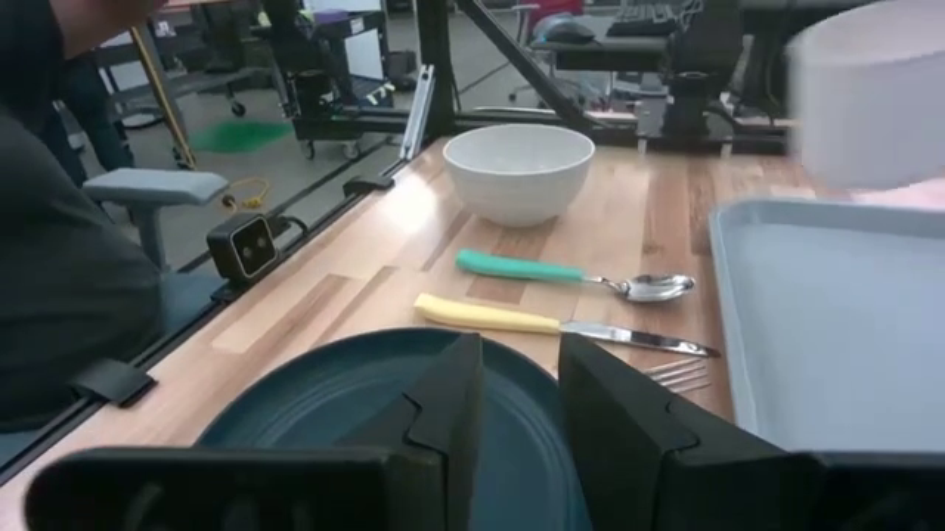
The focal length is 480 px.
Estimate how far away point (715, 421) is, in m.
0.07
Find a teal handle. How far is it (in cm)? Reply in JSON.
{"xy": [488, 264], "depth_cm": 41.8}
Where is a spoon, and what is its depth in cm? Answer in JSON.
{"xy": [651, 288], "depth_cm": 37.1}
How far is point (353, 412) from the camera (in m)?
0.28
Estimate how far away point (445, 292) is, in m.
0.40
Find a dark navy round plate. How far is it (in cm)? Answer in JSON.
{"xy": [319, 396], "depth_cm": 28.3}
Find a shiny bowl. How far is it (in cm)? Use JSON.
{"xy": [499, 149], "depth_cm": 54.4}
